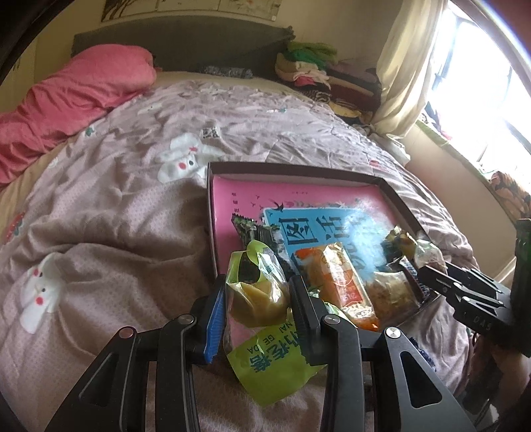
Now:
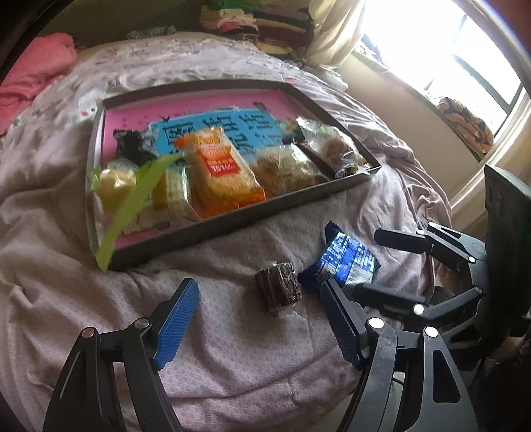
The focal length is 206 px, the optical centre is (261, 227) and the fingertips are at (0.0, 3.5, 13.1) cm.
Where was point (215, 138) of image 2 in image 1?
[339, 257]
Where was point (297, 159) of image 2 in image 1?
[403, 287]
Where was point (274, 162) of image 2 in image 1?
[388, 290]
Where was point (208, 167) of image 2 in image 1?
[338, 297]
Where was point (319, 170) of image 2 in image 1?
[413, 293]
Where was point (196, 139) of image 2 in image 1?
[324, 259]
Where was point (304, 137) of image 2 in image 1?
[401, 253]
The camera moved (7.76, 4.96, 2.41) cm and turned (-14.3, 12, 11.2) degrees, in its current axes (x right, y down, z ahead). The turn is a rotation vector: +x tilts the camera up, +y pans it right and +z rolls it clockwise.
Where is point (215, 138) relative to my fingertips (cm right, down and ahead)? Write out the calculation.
Match in image 1: (339, 257)
Lens distortion: too large to triangulate
Depth ≈ 16.9 cm
Right of the camera ≈ -4.1 cm
Down from the camera ≈ -8.0 cm
From the fingertips = (right, down, depth) − fingertips = (-4.1, -8.0, 16.9) − (0.0, 3.5, 13.1) = (-4.1, -11.5, 3.8) cm
Would closing now pinch that exact spot? no
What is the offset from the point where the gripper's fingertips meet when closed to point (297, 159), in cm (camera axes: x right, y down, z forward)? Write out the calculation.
Match in image 1: (403, 287)
Lens distortion: too large to triangulate
Depth ≈ 17.3 cm
Right of the camera ≈ 3.2 cm
Down from the camera ≈ -6.1 cm
From the fingertips = (right, down, depth) − fingertips = (3.2, -6.1, 17.3) − (0.0, 3.5, 13.1) = (3.2, -9.6, 4.2) cm
Would closing now pinch that exact spot? no
